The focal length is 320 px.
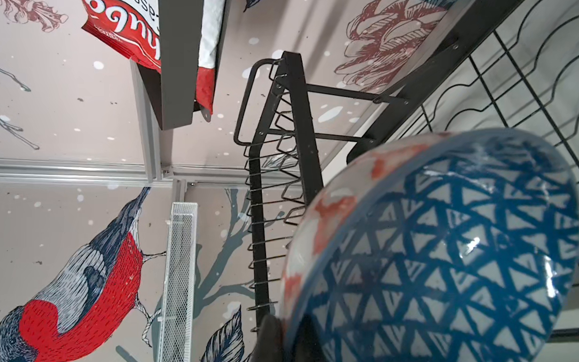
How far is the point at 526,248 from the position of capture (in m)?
0.135

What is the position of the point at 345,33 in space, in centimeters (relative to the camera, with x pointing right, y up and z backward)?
(9.0, 22.2, -48.9)

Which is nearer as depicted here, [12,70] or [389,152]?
[389,152]

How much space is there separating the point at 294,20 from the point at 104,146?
0.497m

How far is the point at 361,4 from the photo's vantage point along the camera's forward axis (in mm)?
447

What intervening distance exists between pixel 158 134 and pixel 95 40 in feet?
0.621

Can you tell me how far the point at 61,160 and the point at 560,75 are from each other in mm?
876

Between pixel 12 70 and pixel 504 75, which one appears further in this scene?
pixel 12 70

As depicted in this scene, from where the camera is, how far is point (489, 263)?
139 millimetres

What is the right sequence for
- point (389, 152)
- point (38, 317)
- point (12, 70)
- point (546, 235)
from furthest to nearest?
1. point (38, 317)
2. point (12, 70)
3. point (546, 235)
4. point (389, 152)

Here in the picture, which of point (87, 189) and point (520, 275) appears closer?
point (520, 275)

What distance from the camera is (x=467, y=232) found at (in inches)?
5.42

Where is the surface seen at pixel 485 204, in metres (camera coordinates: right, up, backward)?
(0.081, -0.008, -0.132)

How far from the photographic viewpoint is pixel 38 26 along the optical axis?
42.9 centimetres

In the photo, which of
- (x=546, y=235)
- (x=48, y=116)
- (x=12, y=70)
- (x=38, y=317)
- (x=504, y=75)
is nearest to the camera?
(x=546, y=235)

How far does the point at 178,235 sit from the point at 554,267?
67.6cm

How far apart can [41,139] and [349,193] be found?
2.526 ft

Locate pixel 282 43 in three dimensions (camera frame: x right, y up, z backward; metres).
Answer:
(-0.011, 0.212, -0.501)

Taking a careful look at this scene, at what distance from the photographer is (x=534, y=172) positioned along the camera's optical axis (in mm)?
118

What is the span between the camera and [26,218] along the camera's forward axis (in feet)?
2.252

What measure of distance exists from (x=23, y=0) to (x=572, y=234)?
58.5 cm

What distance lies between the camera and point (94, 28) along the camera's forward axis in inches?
14.08

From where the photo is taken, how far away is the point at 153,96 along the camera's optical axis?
0.404 meters
